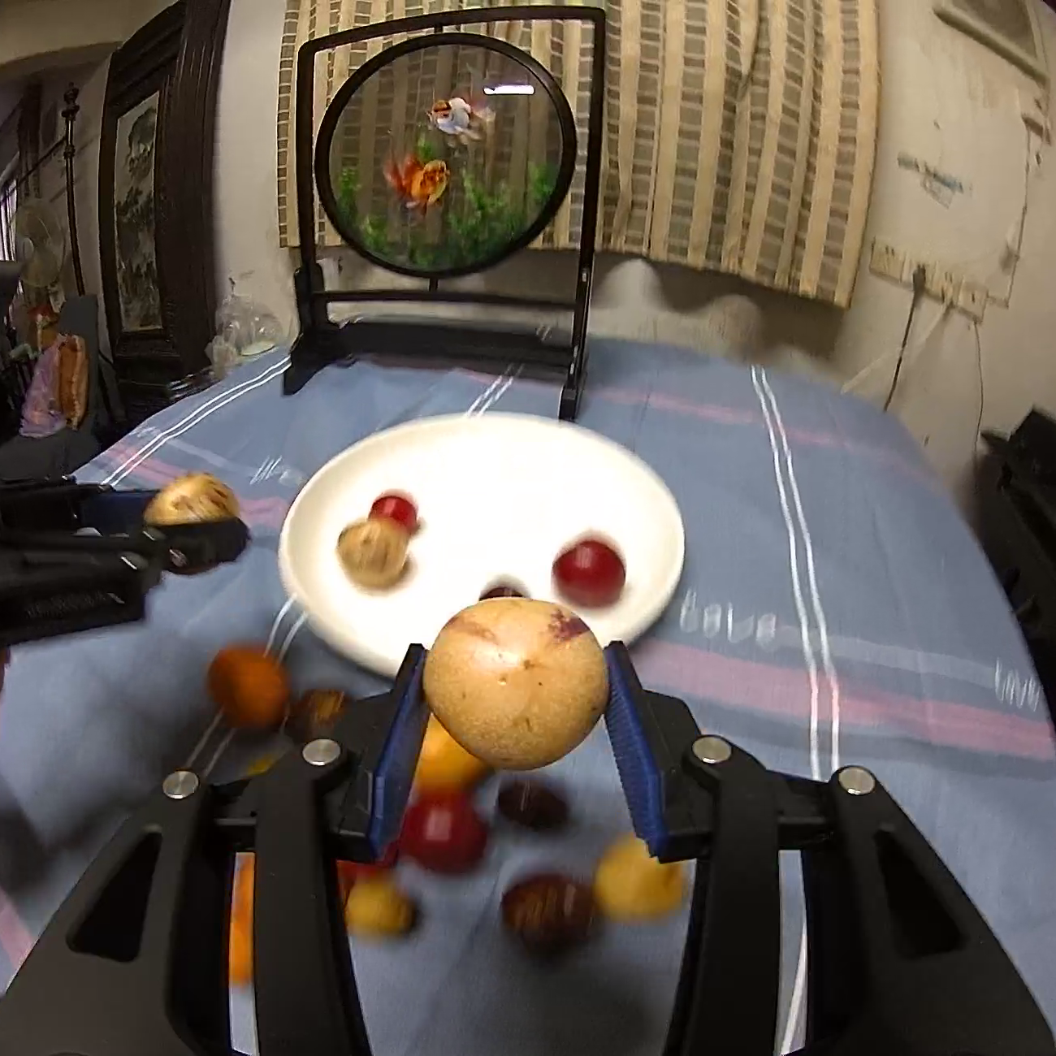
The distance between the lens and the similar tan fruit located at column 514, row 683 is 4 in.
